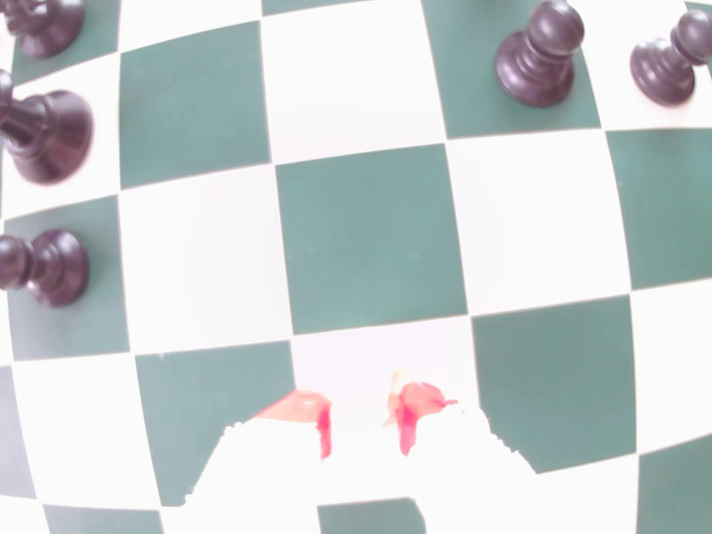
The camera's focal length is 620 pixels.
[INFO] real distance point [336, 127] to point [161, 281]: 5 centimetres
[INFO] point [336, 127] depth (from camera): 13 centimetres
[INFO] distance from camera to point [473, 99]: 13 centimetres
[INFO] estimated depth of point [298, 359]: 13 centimetres
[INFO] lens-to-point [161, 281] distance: 13 centimetres
